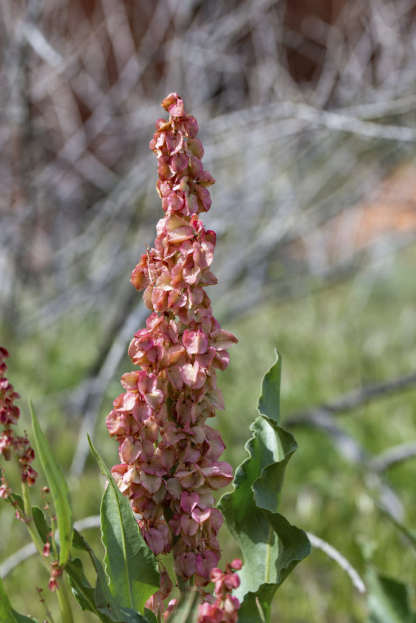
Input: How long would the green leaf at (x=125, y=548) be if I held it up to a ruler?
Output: close to 83 mm
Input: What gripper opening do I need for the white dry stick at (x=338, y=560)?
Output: About 5 mm.
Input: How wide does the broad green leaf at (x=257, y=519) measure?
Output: Maybe 42 mm.
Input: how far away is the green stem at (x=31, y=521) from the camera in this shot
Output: 430 mm from the camera.
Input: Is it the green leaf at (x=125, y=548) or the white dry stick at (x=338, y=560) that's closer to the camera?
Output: the green leaf
